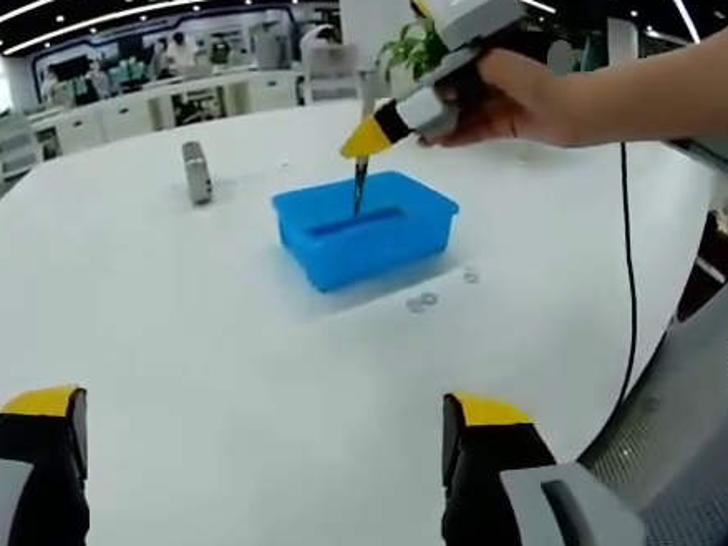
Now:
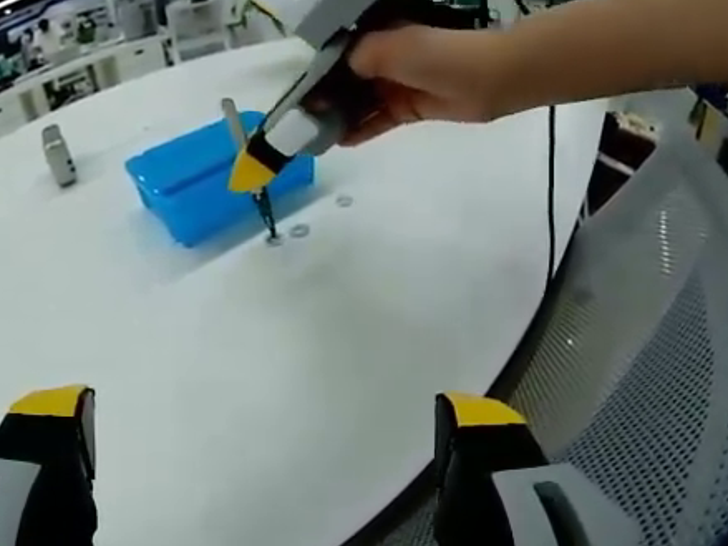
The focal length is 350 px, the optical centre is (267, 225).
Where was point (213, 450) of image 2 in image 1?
[312, 486]
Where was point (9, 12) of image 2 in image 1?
[144, 18]
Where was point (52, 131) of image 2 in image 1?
[193, 148]
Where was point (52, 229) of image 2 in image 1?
[181, 243]
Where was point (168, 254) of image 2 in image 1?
[301, 296]
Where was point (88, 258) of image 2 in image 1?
[218, 280]
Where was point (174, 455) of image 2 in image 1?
[274, 484]
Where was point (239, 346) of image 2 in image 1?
[358, 396]
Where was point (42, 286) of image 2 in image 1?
[165, 295]
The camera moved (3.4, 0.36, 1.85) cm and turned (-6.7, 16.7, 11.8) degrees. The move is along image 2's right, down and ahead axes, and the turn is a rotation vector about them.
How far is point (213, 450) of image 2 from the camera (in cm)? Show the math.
In image 1: (312, 486)
Lens distortion: too large to triangulate
Depth by eye ≈ 15.9 cm
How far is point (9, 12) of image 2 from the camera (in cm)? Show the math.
In image 1: (144, 18)
Lens distortion: too large to triangulate
Depth by eye ≈ 345.6 cm
